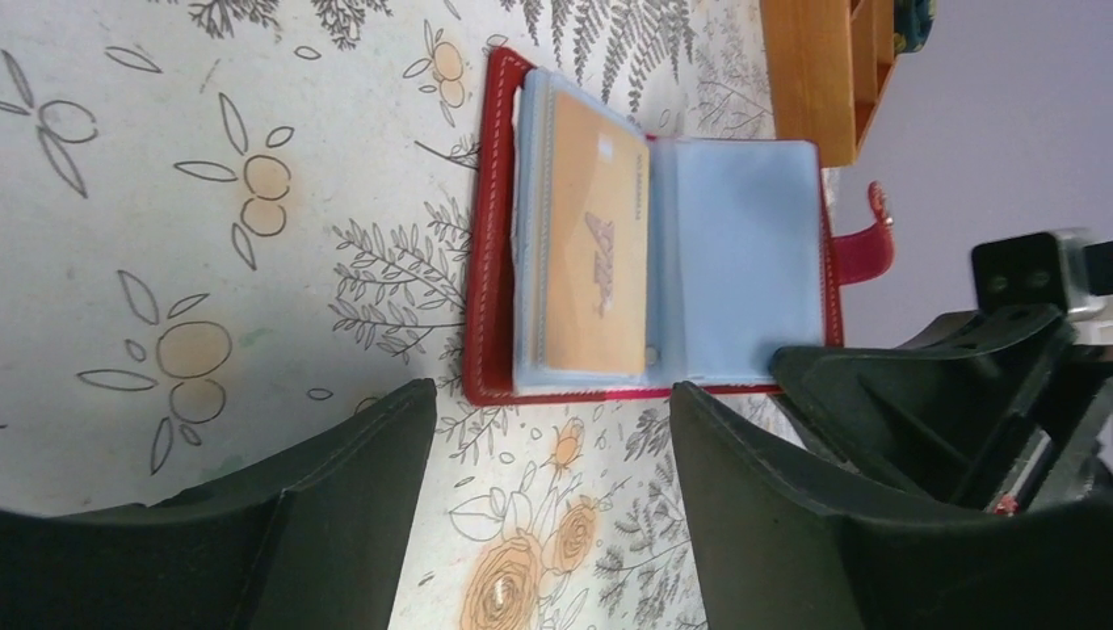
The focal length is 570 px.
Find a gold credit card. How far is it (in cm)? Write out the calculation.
Position in the image: (596, 222)
Endpoints: (592, 372), (598, 112)
Size in the image = sqrt((598 - 592)^2 + (372 - 112)^2) = 260 px
Physical size: about 8.6 cm
Distance from the camera = focal length * physical size / size in the image = 570 * 8.6 / 260 = 18.9 cm
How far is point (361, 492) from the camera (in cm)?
9.6
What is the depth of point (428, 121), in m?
0.146
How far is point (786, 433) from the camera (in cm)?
46.6
